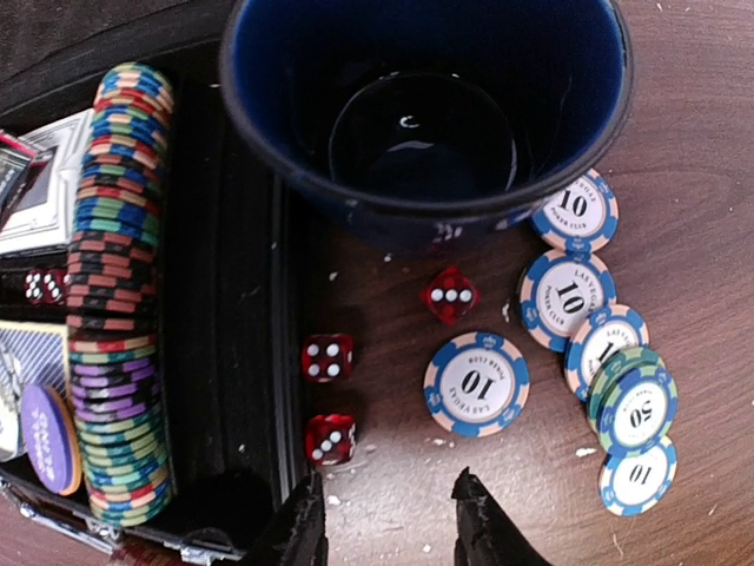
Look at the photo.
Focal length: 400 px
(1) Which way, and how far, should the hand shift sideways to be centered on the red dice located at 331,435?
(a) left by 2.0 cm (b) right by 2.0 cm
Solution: a
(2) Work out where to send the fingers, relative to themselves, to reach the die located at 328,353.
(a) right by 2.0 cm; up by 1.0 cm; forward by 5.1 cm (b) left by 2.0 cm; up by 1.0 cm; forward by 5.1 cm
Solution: b
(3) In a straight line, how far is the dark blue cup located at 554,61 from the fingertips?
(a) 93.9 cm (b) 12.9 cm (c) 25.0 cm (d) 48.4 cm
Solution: b
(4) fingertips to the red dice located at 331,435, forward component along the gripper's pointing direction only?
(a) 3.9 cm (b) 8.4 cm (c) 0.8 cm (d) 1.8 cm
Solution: a
